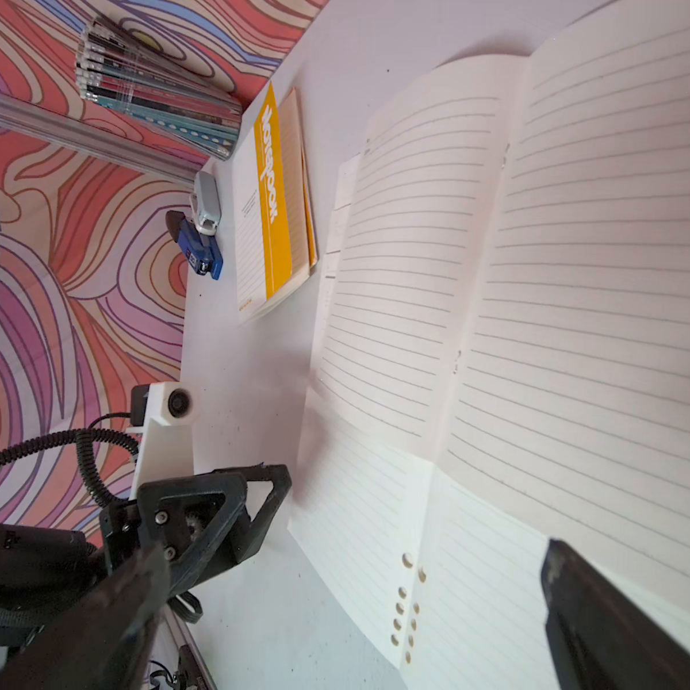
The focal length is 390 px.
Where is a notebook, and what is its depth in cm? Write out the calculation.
Location: (273, 228)
Opposite edges: (266, 94), (278, 303)
Size in pixels = √((278 − 266)² + (303 − 94)²) = 209 px
Physical size ≈ 21.3 cm
Distance = focal length × physical size / size in pixels = 390 × 21.3 / 209 = 39.7 cm
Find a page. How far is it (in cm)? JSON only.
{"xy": [439, 135], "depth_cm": 24.3}
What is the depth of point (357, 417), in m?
0.284
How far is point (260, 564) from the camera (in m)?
0.405
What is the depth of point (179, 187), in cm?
78.7
